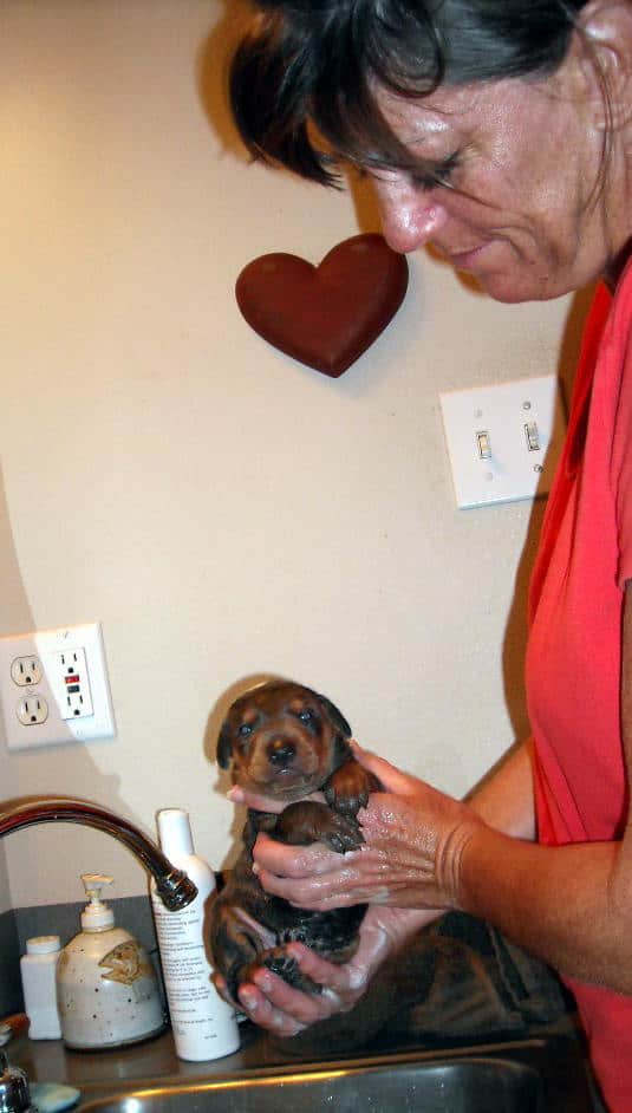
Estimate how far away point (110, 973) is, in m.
1.140
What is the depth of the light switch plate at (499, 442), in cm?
126.7
